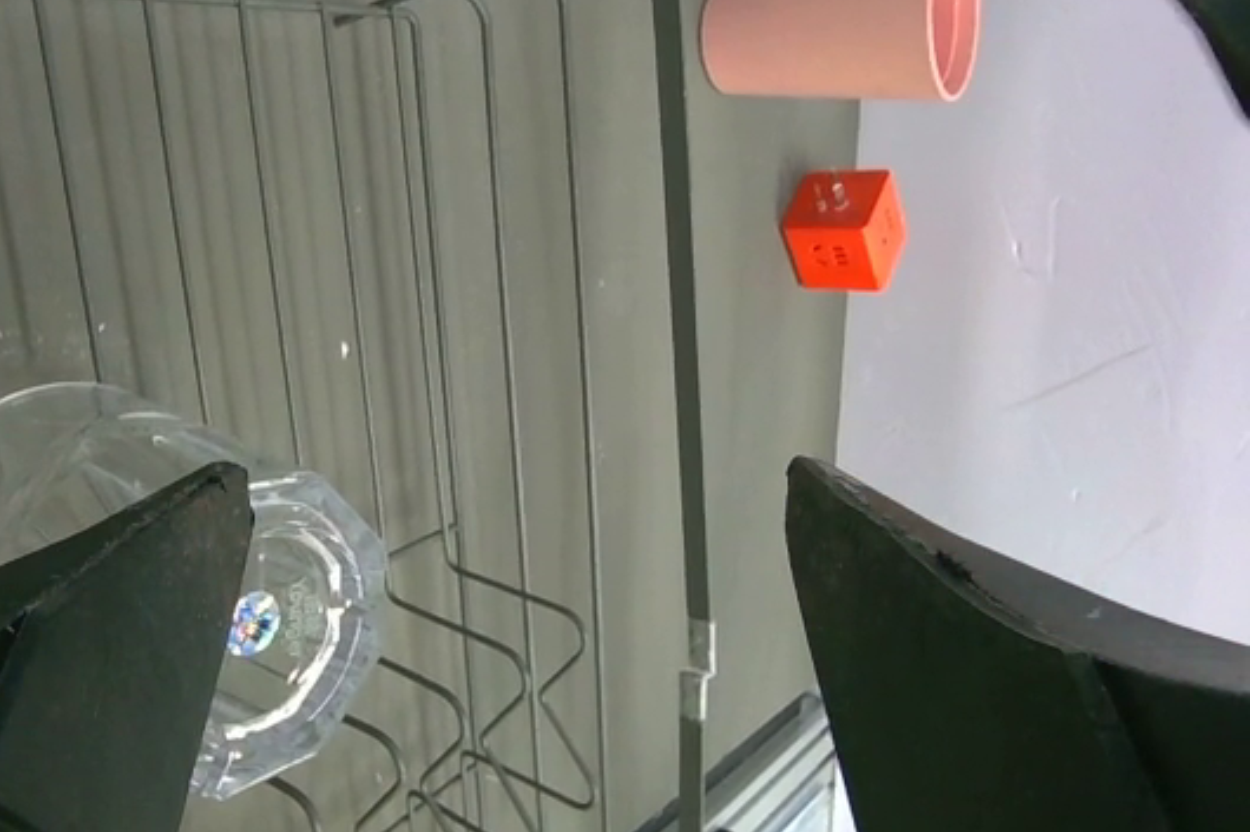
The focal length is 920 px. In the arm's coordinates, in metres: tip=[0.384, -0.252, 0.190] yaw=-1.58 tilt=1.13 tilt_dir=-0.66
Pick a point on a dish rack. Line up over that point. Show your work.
Dish rack: at (229, 156)
Going straight down, the gripper lands at: (39, 410)
Offset right in the image ≈ 0.061 m
Offset up in the image ≈ 0.077 m
Image right, in the arm's axes = (cos(yaw), sin(yaw)) = (cos(-1.58), sin(-1.58)) = (-0.009, -1.000)
Image up, in the arm's axes = (-sin(yaw), cos(yaw)) = (1.000, -0.009)
Move = offset right * image right + offset up * image up = 0.061 * (-0.009, -1.000) + 0.077 * (1.000, -0.009) = (0.076, -0.062) m
Target = tip + move = (0.384, -0.252) + (0.076, -0.062) = (0.460, -0.314) m
Length of the move = sqrt(0.076^2 + (-0.062)^2) = 0.098 m
Lined up before the move (within 0.02 m)? 0.098 >= 0.02, so no
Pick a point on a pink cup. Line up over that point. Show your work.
Pink cup: at (876, 20)
Going straight down, the gripper lands at: (39, 410)
Offset right in the image ≈ 0.351 m
Offset up in the image ≈ 0.165 m
Image right, in the arm's axes = (cos(yaw), sin(yaw)) = (cos(-1.58), sin(-1.58)) = (-0.009, -1.000)
Image up, in the arm's axes = (-sin(yaw), cos(yaw)) = (1.000, -0.009)
Move = offset right * image right + offset up * image up = 0.351 * (-0.009, -1.000) + 0.165 * (1.000, -0.009) = (0.162, -0.352) m
Target = tip + move = (0.384, -0.252) + (0.162, -0.352) = (0.546, -0.604) m
Length of the move = sqrt(0.162^2 + (-0.352)^2) = 0.387 m
Lined up before the move (within 0.02 m)? 0.387 >= 0.02, so no
